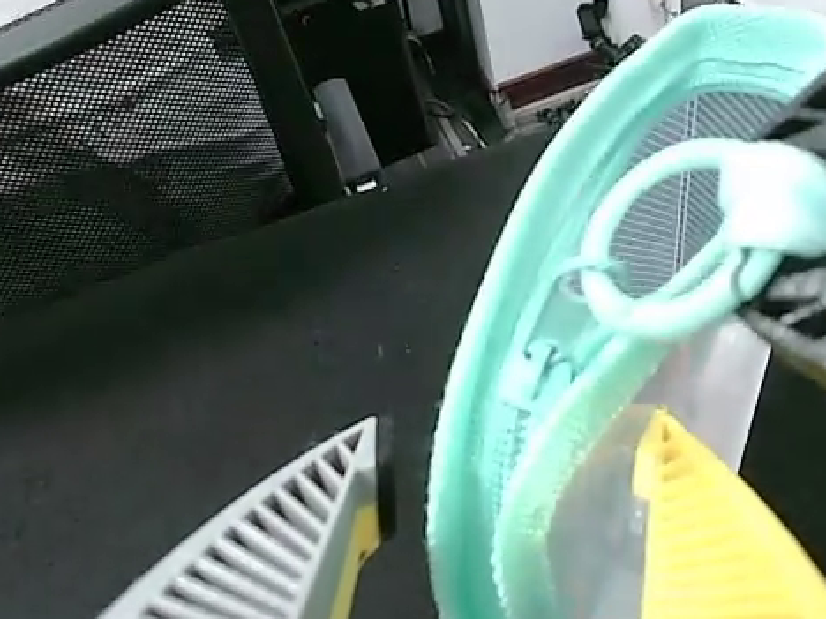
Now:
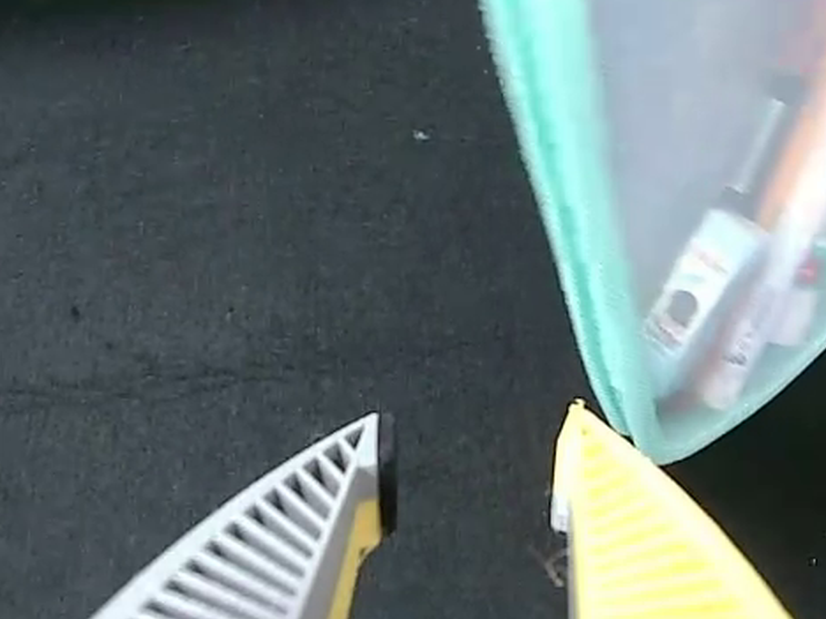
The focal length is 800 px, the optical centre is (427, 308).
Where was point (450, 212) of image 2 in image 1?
hidden
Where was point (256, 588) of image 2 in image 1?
on the gripper
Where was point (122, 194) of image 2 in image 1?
[54, 553]
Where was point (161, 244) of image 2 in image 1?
[93, 597]
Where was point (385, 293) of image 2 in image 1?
hidden
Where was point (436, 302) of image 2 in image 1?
[376, 606]
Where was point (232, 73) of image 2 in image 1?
[159, 413]
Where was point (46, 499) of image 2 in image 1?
out of view
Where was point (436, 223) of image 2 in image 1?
hidden
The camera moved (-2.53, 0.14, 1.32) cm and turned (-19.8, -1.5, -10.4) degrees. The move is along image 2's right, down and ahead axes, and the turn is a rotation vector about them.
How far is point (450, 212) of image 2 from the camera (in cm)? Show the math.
Match in image 1: hidden, so can't triangulate
Estimated depth ≈ 33.9 cm
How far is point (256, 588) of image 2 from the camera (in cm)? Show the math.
Match in image 1: it moves with the camera, so can't triangulate
Estimated depth ≈ 9.3 cm
